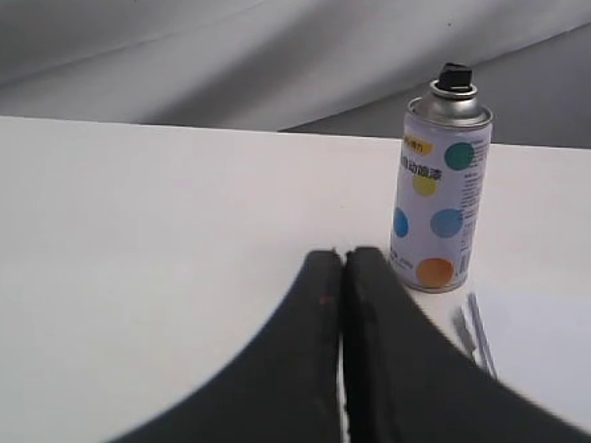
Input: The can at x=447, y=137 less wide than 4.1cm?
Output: no
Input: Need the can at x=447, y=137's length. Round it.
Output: 16cm
